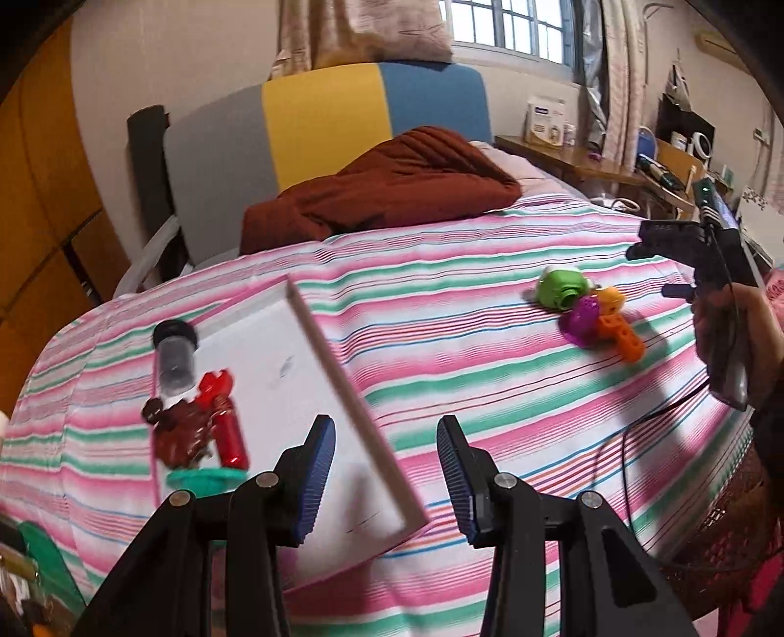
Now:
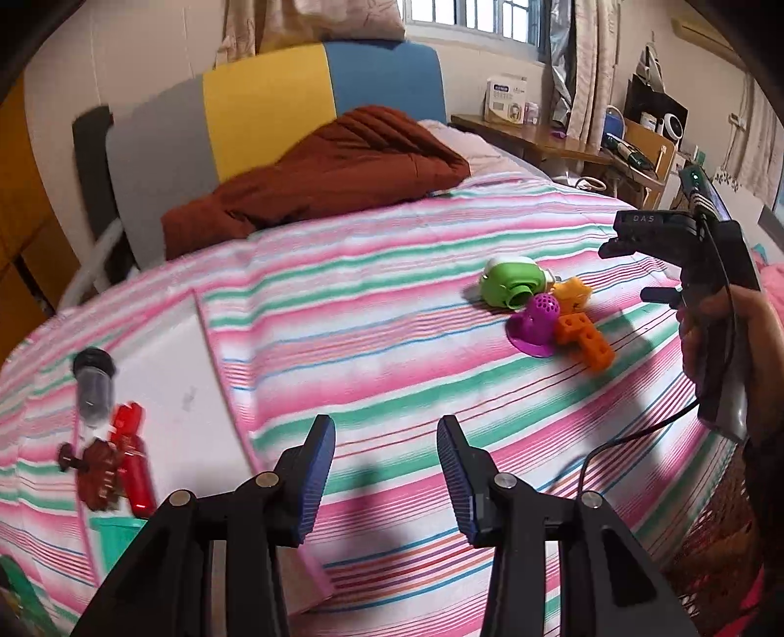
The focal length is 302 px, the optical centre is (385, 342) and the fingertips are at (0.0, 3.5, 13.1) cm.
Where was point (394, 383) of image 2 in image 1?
[474, 360]
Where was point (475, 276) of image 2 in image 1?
[531, 282]
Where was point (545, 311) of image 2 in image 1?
[589, 309]
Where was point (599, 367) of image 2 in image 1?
[632, 358]
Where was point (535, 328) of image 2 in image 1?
[581, 324]
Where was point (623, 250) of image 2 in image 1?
[645, 253]
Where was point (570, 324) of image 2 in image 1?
[608, 322]
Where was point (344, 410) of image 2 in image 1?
[434, 379]
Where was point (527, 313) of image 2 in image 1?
[574, 312]
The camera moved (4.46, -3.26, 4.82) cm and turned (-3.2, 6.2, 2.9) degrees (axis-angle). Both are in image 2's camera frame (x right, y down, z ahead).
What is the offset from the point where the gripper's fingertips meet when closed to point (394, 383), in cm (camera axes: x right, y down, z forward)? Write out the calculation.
Match in image 1: (474, 360)
Lens distortion: small
With the camera's turn undone = (474, 360) rotated by (3.2, -6.2, -2.9) degrees = (440, 339)
Parallax in x = 440 - 394 = 46 px
Pixels from centre = 440 - 385 = 55 px
Depth = (focal length * move right - pixels from centre * move ahead) / parallax = (302 * 4.46 - 55 * 4.82) / 46 = (1346.92 - 265.1) / 46 = 1081.82 / 46 = 23.5 cm
Right of the camera = (x - centre x) * depth / focal length = (394 - 385) * 23.5 / 302 = 0.7 cm
Down from the camera = (y - centre y) * depth / focal length = (383 - 342) * 23.5 / 302 = 3.2 cm
Offset = (right, down, depth) - fingertips = (0.7, 3.2, 23.5) - (0.0, 3.5, 13.1) = (0.7, -0.3, 10.4) cm
Would closing now pinch that exact spot? no
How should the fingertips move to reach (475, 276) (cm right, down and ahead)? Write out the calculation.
Match in image 1: (531, 282)
Lens distortion: too large to triangulate
Depth ≈ 31.1 cm
Right of the camera ≈ 9.6 cm
Down from the camera ≈ -7.2 cm
Offset = (right, down, depth) - fingertips = (9.6, -7.2, 31.1) - (0.0, 3.5, 13.1) = (9.6, -10.7, 18.0) cm
Would closing now pinch that exact spot? no
